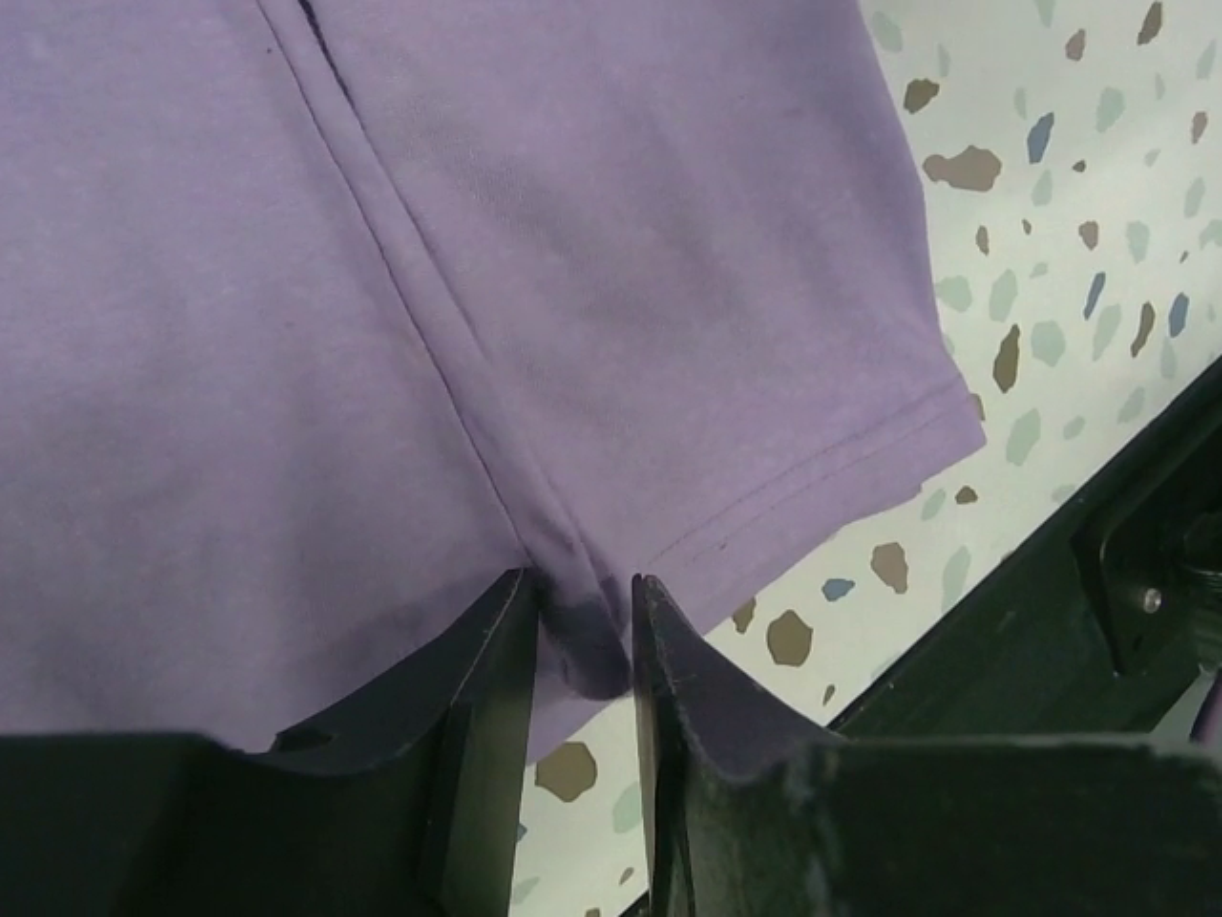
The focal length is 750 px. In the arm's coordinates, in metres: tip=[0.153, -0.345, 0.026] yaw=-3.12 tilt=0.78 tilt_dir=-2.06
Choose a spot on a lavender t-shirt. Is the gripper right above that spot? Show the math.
Lavender t-shirt: pixel (287, 287)
Spot straight below the gripper: (555, 567)
Error right in the image ≈ -0.049 m
Error up in the image ≈ 0.057 m
Image right, in the arm's axes = (cos(yaw), sin(yaw)) = (cos(-3.12), sin(-3.12)) = (-1.000, -0.022)
Image up, in the arm's axes = (-sin(yaw), cos(yaw)) = (0.022, -1.000)
Move = error right · image right + error up · image up = -0.049 · (-1.000, -0.022) + 0.057 · (0.022, -1.000) = (0.050, -0.056) m
New position = tip + move = (0.153, -0.345) + (0.050, -0.056) = (0.203, -0.401) m
Distance to move = √(0.050² + (-0.056)²) = 0.075 m
Lined up (within 0.02 m)? 0.075 ≥ 0.02, so no
